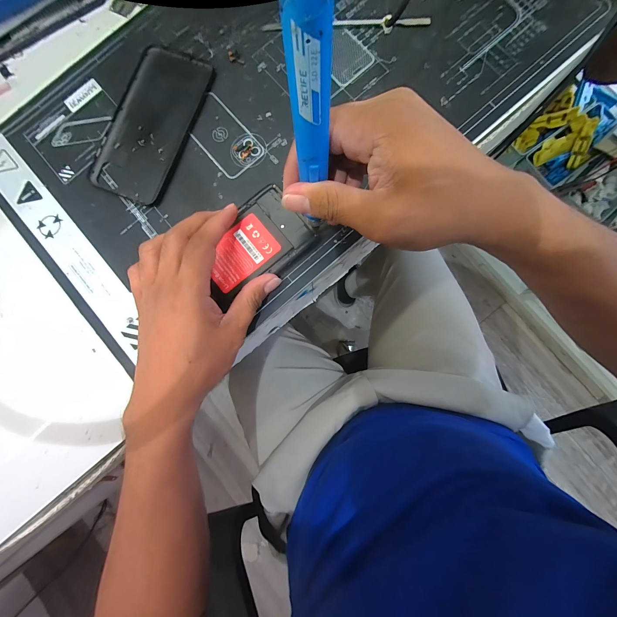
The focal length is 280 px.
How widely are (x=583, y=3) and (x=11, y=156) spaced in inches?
23.54

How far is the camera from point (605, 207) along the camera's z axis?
673 millimetres

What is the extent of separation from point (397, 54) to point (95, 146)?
1.047 feet

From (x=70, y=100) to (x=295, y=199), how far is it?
12.15 inches

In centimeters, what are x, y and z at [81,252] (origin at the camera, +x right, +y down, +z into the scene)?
(-22.4, -5.5, 27.4)

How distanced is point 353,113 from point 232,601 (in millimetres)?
527

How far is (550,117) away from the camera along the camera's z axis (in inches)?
27.33

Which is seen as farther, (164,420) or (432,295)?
(432,295)

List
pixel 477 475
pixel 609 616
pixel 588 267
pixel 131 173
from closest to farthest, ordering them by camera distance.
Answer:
pixel 609 616 < pixel 588 267 < pixel 477 475 < pixel 131 173

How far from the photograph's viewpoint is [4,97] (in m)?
0.299

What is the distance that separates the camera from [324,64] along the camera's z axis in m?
0.110

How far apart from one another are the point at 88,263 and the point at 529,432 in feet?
1.809

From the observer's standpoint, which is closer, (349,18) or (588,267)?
(588,267)

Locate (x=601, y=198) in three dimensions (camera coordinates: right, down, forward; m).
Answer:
(0.709, -0.266, 0.672)

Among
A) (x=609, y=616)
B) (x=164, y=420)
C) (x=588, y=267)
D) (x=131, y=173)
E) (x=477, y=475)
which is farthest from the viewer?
(x=131, y=173)

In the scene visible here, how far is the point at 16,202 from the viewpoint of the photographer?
282 mm

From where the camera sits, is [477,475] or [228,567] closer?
[477,475]

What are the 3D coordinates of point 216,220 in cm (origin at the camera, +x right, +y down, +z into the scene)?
(-7.5, -7.1, 22.6)

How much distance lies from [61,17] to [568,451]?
1579 millimetres

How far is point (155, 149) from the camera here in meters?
0.278

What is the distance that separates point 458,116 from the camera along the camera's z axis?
10.68 inches

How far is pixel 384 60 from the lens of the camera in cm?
28.0

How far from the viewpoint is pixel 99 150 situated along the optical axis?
0.280m
